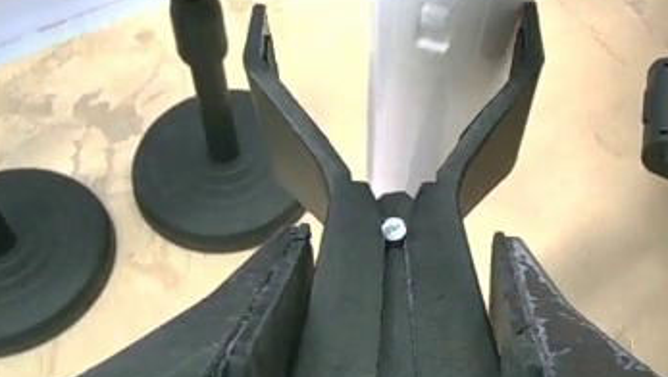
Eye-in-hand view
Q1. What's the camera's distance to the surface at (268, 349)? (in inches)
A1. Looks like 4.1 inches.

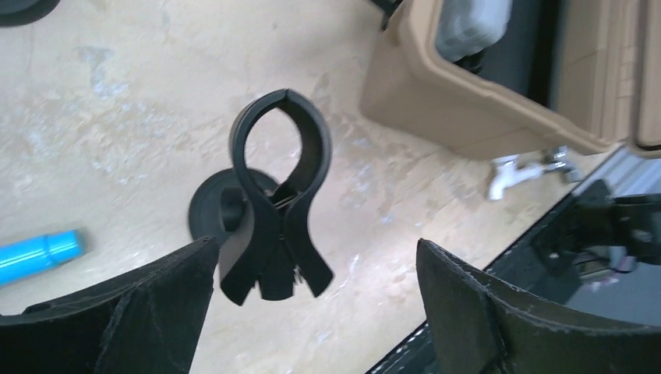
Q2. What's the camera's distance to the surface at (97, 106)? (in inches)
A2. Looks like 13.1 inches.

